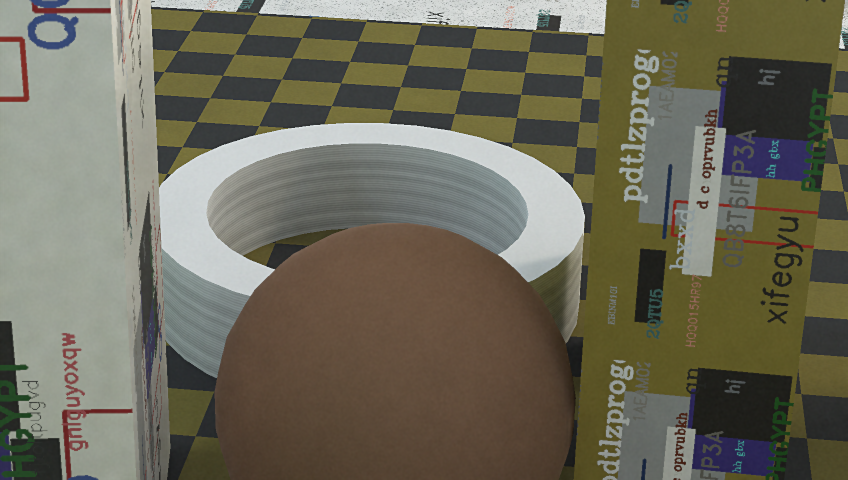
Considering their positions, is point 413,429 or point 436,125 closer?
point 413,429

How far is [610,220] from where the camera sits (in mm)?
324

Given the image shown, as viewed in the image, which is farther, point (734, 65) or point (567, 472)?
point (567, 472)

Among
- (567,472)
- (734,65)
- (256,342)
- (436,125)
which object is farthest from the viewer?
(436,125)

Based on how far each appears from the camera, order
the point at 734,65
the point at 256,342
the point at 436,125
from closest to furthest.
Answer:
the point at 734,65
the point at 256,342
the point at 436,125

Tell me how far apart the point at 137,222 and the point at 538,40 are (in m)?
0.32

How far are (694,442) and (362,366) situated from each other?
0.06 meters

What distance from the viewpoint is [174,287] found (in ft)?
1.40

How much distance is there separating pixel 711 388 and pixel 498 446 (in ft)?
0.13

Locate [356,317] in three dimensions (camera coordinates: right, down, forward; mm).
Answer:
(-12, 13, 325)

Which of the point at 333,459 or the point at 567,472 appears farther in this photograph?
the point at 567,472

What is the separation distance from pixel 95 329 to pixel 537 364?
0.258ft

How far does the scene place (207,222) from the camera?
44.1cm

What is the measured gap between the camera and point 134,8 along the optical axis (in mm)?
319

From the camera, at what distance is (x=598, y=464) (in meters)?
0.35

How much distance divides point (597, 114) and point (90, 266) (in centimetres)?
29.1

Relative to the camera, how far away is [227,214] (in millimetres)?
467

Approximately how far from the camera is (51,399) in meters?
0.31

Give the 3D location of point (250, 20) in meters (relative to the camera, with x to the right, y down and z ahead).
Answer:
(-0.058, -0.073, 0.632)

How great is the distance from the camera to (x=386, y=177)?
487 millimetres

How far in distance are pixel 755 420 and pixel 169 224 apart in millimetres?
160

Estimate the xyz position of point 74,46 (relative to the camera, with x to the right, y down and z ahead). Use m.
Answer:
(-0.052, -0.029, 0.282)

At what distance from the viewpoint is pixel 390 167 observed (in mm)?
486
